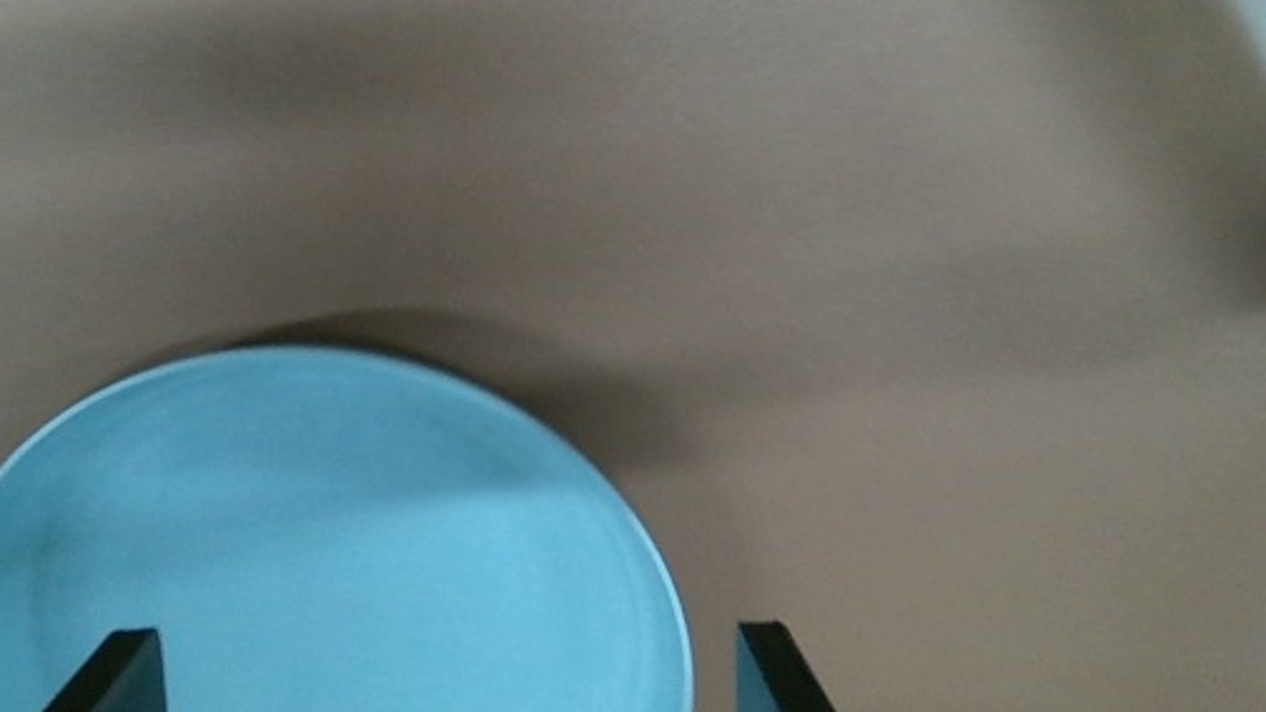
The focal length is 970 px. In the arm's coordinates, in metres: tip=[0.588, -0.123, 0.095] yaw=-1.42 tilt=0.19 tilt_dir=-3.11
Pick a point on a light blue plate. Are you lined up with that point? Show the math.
Light blue plate: pixel (419, 617)
Going straight down, the gripper lands at: (479, 415)
Offset right in the picture ≈ -0.019 m
Offset up in the picture ≈ -0.063 m
Picture right, in the arm's axes = (cos(yaw), sin(yaw)) = (cos(-1.42), sin(-1.42)) = (0.150, -0.989)
Picture up, in the arm's axes = (-sin(yaw), cos(yaw)) = (0.989, 0.150)
Move = offset right · picture right + offset up · picture up = -0.019 · (0.150, -0.989) + (-0.063) · (0.989, 0.150) = (-0.065, 0.009) m
New position = tip + move = (0.588, -0.123) + (-0.065, 0.009) = (0.523, -0.114) m
Distance to move = √((-0.065)² + 0.009²) = 0.066 m
Lined up (within 0.02 m)? 0.066 ≥ 0.02, so no
